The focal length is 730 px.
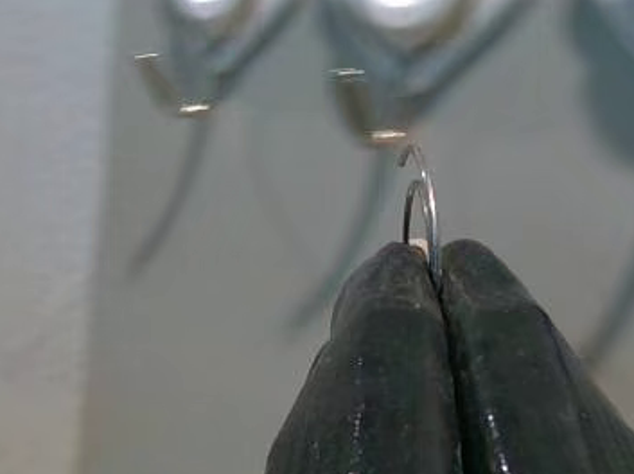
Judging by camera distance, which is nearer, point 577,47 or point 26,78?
point 577,47

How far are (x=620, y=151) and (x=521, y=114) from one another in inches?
0.80

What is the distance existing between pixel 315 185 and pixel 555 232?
0.060m

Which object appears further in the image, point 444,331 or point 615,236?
point 615,236

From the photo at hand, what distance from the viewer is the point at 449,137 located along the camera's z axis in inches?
5.68

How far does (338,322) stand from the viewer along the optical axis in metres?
0.078

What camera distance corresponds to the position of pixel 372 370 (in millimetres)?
66

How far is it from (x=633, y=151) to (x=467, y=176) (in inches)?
1.30

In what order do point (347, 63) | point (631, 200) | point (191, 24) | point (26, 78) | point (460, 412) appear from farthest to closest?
point (26, 78) → point (191, 24) → point (347, 63) → point (631, 200) → point (460, 412)

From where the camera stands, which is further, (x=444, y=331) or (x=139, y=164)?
(x=139, y=164)

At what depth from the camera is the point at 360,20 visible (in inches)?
6.19

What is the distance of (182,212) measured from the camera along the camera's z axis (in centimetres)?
20.4

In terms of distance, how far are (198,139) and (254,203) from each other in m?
0.027

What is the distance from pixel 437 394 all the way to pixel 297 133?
0.116 metres

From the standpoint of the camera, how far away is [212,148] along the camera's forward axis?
0.194m

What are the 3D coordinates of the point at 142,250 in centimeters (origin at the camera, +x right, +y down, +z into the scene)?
(-5.1, 0.4, 21.8)

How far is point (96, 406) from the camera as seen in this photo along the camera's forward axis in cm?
23.9

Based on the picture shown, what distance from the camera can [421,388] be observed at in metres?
0.064

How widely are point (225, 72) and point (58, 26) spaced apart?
88mm

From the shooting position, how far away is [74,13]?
238mm

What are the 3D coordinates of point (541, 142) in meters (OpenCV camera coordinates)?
(0.042, -0.018, 0.132)

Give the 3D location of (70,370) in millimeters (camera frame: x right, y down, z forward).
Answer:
(-82, 45, 249)

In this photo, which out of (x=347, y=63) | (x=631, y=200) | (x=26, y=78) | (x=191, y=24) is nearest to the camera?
(x=631, y=200)
